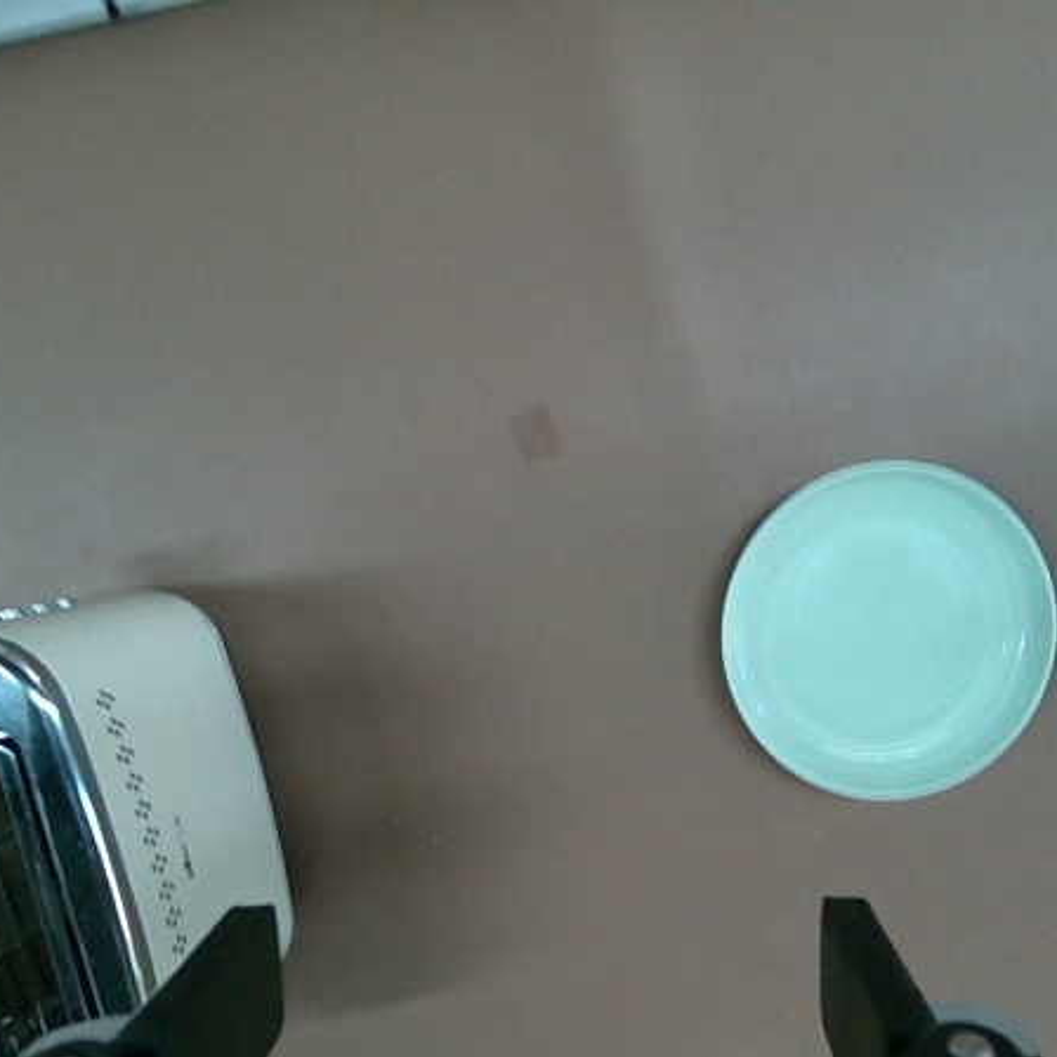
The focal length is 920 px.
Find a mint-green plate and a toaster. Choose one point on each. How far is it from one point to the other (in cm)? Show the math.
Mint-green plate: at (893, 607), depth ≈ 55.5 cm
Toaster: at (64, 819), depth ≈ 38.1 cm
Offset across the image ≈ 40.8 cm
Depth offset = 55.5 - 38.1 = 17.4 cm
Straight-line distance = √(offset across the image² + depth offset²) = √(40.8² + 17.4²) = 44.4 cm
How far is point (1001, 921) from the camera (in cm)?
58.1
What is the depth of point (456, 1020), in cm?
58.6
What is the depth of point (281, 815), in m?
0.570
